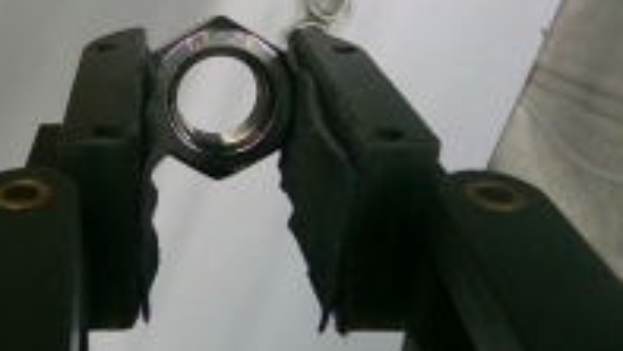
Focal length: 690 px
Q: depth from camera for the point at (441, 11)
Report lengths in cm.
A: Maybe 36.3 cm.
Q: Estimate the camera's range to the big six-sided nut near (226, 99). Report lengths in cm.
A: The big six-sided nut near (226, 99) sits about 35.4 cm away.
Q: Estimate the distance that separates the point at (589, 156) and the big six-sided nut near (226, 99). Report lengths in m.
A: 0.186 m
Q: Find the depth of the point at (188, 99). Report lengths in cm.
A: I'd say 35.1 cm.
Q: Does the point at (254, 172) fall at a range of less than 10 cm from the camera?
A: Nope.
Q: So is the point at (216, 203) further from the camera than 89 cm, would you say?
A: Nope.
